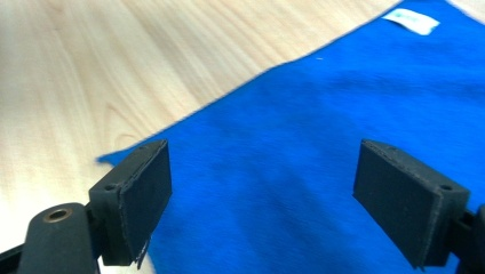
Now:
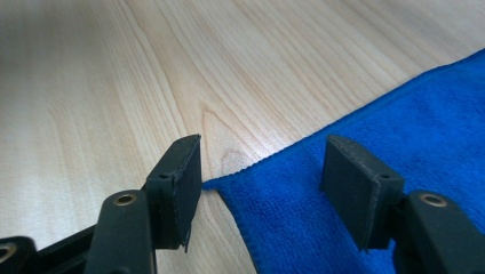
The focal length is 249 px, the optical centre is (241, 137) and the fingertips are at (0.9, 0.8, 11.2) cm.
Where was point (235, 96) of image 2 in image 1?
[132, 96]
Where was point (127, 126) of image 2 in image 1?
[48, 124]
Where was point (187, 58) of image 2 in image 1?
[100, 71]
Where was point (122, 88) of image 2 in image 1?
[48, 97]
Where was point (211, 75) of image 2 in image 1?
[116, 82]
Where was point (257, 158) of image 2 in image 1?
[143, 138]
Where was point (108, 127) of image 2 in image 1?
[33, 126]
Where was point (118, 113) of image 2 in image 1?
[42, 115]
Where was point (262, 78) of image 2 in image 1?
[154, 81]
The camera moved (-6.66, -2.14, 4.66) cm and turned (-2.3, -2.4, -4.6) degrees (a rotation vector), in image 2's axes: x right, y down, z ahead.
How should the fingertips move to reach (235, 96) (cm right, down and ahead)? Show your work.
Match in image 1: (132, 96)
Lens distortion: small
Without the rotation = (132, 96) rotated by (2.3, 2.4, 4.6) degrees = (147, 78)
Parallax in x = 147 - 235 = -88 px
Pixels from centre = 147 - 241 = -94 px
Depth = (focal length · move right - pixels from centre · move ahead) / parallax = (249 · (-6.66) - (-94) · 4.66) / (-88) = (-1658.34 - (-438.04)) / (-88) = -1220.3 / (-88) = 13.9 cm
Right of the camera = (x - centre x) · depth / focal length = (235 - 241) · 13.9 / 249 = -0.3 cm
Down from the camera = (y - centre y) · depth / focal length = (96 - 137) · 13.9 / 249 = -2.3 cm
From the fingertips = (right, down, depth) - fingertips = (-0.3, -2.3, 13.9) - (0.9, 0.8, 11.2) = (-1.2, -3.1, 2.7) cm
Between the fingers? no
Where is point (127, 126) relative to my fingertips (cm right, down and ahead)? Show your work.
Match in image 1: (48, 124)
Lens distortion: small
Without the rotation = (48, 124) rotated by (2.3, 2.4, 4.6) degrees = (65, 100)
Parallax in x = 65 - 127 = -62 px
Pixels from centre = 65 - 241 = -176 px
Depth = (focal length · move right - pixels from centre · move ahead) / parallax = (249 · (-6.66) - (-176) · 4.66) / (-62) = (-1658.34 - (-820.16)) / (-62) = -838.18 / (-62) = 13.5 cm
Right of the camera = (x - centre x) · depth / focal length = (127 - 241) · 13.5 / 249 = -6.2 cm
Down from the camera = (y - centre y) · depth / focal length = (126 - 137) · 13.5 / 249 = -0.6 cm
From the fingertips = (right, down, depth) - fingertips = (-6.2, -0.6, 13.5) - (0.9, 0.8, 11.2) = (-7.1, -1.4, 2.3) cm
Between the fingers? no
